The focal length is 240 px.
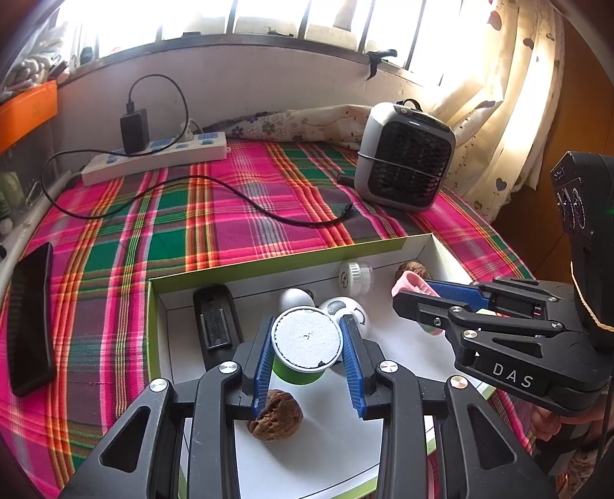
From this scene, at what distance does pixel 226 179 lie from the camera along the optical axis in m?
0.284

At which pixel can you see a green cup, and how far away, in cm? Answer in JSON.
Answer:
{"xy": [305, 346], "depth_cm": 9.9}

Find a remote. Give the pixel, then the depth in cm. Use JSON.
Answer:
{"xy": [215, 323], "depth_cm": 12.4}

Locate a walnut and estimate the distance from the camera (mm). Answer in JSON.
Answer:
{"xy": [276, 419], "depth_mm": 90}

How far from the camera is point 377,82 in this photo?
0.429 m

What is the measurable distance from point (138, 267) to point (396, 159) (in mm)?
288

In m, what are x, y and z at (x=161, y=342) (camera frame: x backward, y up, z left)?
(-0.112, -0.054, 0.086)

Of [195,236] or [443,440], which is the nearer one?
[443,440]

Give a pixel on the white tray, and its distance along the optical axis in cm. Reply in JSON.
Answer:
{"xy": [386, 257], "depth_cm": 20.0}

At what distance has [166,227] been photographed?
0.205 meters

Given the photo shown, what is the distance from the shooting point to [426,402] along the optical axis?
0.060 m

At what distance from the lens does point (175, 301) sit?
5.49 inches

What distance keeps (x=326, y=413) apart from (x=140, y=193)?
0.301 m

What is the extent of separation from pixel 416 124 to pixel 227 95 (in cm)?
34.4

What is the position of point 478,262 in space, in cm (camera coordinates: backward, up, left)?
(-25.6, -1.4, -22.8)

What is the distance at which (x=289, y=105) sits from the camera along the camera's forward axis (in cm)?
42.0

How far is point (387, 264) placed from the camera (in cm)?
20.7

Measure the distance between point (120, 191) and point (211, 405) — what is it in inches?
12.50

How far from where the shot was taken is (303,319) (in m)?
0.108

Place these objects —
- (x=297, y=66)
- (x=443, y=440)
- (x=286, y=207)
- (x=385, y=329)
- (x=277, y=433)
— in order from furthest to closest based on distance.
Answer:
(x=297, y=66)
(x=286, y=207)
(x=385, y=329)
(x=277, y=433)
(x=443, y=440)

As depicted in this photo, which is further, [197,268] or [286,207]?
[286,207]

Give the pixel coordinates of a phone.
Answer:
(30, 319)
